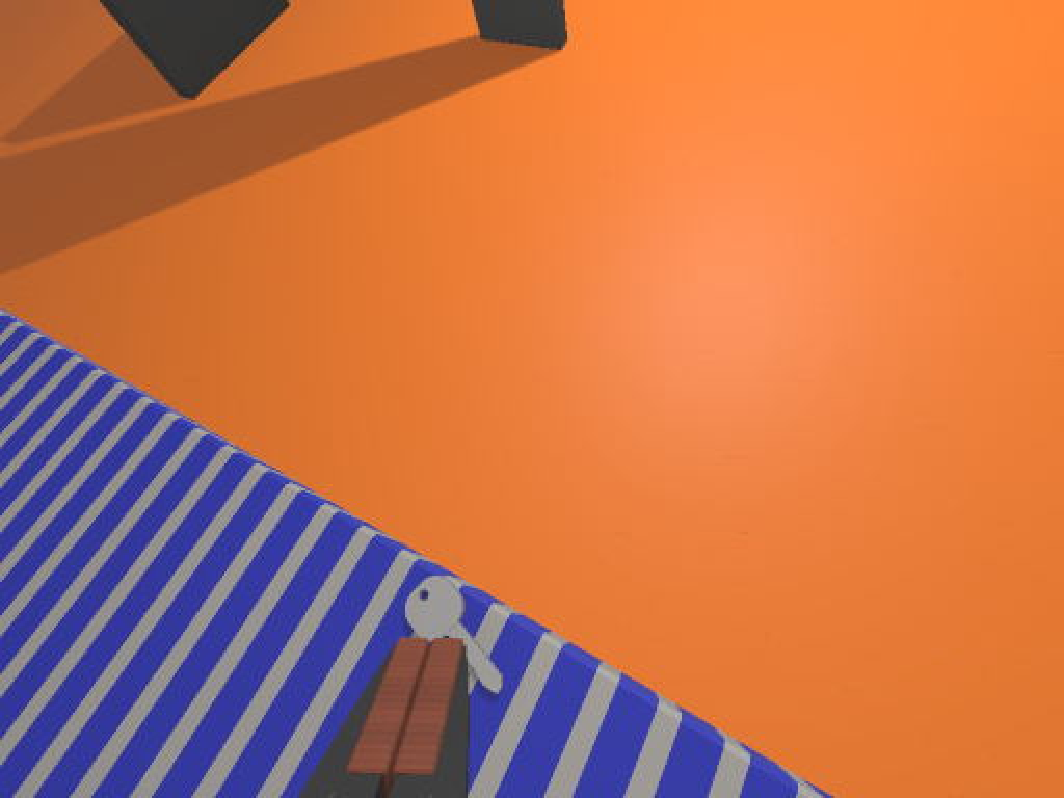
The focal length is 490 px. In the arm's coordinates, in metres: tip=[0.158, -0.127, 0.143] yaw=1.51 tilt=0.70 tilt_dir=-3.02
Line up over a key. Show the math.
Key: at (447, 622)
Spot straight below the gripper: (497, 643)
Gap right in the image ≈ -0.018 m
Gap up in the image ≈ 0.007 m
Image right, in the arm's axes = (cos(yaw), sin(yaw)) = (cos(1.51), sin(1.51)) = (0.061, 0.998)
Image up, in the arm's axes = (-sin(yaw), cos(yaw)) = (-0.998, 0.061)
Move = gap right · image right + gap up · image up = -0.018 · (0.061, 0.998) + 0.007 · (-0.998, 0.061) = (-0.008, -0.018) m
Target = tip + move = (0.158, -0.127) + (-0.008, -0.018) = (0.150, -0.145) m
Distance to move = √((-0.008)² + (-0.018)²) = 0.01970 m
Already lined up (within 0.02 m)? 0.01970 < 0.02, so yes
